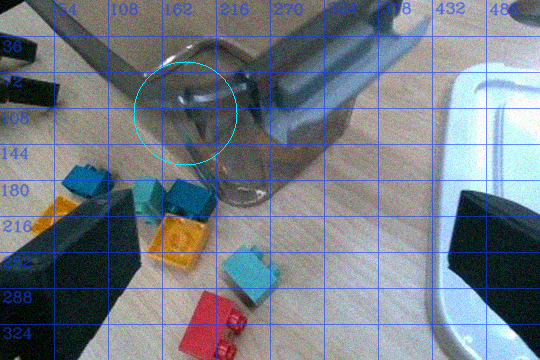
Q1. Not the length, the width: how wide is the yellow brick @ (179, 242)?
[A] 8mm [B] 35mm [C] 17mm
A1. [B] 35mm

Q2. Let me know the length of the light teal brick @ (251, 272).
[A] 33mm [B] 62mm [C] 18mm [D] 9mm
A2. [A] 33mm

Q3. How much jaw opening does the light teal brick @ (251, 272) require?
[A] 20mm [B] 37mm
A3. [A] 20mm

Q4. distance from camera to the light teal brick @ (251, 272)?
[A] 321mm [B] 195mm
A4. [B] 195mm

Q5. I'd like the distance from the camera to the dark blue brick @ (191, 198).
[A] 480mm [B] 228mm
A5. [B] 228mm

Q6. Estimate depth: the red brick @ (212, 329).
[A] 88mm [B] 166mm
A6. [B] 166mm

